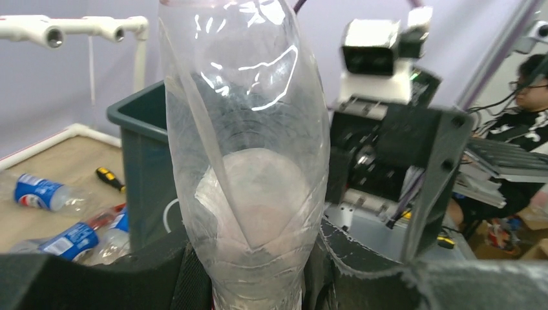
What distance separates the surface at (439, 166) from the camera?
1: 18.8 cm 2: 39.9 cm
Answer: 1
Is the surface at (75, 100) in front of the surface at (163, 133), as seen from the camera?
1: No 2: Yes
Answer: 1
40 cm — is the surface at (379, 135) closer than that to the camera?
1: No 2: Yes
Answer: 2
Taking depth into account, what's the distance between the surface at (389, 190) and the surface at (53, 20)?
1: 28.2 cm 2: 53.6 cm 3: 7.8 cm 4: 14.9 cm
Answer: 2
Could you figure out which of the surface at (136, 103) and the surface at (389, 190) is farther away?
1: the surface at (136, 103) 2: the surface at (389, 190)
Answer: 1
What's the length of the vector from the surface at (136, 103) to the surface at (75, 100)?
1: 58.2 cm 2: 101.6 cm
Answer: 1
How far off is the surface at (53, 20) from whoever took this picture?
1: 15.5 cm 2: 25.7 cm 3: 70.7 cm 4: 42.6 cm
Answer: 4
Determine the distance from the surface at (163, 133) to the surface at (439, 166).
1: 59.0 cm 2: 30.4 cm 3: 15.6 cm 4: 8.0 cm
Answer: 2
